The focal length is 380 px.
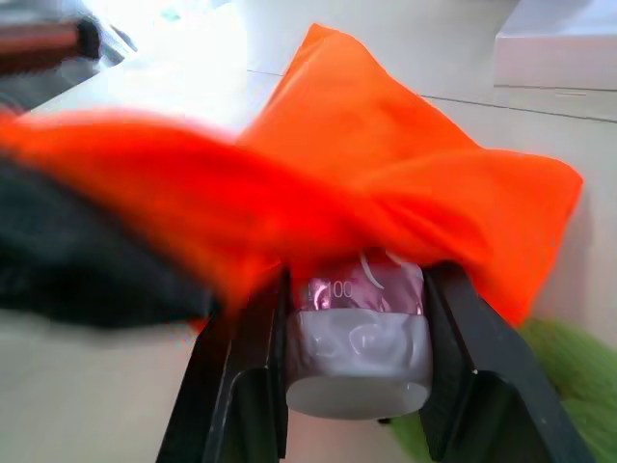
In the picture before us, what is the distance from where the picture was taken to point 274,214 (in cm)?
7.1

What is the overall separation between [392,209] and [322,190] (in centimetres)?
1.5

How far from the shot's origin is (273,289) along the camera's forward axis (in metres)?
0.072

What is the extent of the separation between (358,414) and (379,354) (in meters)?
0.020

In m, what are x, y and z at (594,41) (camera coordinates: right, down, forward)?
(0.176, -0.115, 0.228)

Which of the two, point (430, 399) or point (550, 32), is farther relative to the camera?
point (550, 32)

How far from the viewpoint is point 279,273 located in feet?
0.246

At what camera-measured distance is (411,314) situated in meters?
0.070

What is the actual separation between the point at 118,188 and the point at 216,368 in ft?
0.111

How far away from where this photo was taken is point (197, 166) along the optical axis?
0.065 meters

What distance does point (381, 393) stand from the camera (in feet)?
0.228

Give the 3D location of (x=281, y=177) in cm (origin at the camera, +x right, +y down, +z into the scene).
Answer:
(-0.4, -1.0, 6.8)

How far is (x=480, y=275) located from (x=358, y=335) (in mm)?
33

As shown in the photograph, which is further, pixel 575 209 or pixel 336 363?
pixel 575 209

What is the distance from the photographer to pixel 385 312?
69 mm

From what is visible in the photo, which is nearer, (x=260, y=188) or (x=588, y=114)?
(x=260, y=188)

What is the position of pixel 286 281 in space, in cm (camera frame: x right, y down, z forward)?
(-0.3, 1.0, 7.5)

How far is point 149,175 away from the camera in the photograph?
2.55 inches

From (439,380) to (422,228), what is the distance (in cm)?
2.9

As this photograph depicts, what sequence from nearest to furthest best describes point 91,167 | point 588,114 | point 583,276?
1. point 91,167
2. point 583,276
3. point 588,114

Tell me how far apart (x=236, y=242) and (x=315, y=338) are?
2.2 cm

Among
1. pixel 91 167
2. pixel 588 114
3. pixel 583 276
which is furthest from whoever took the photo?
pixel 588 114

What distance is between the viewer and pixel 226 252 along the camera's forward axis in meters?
0.070
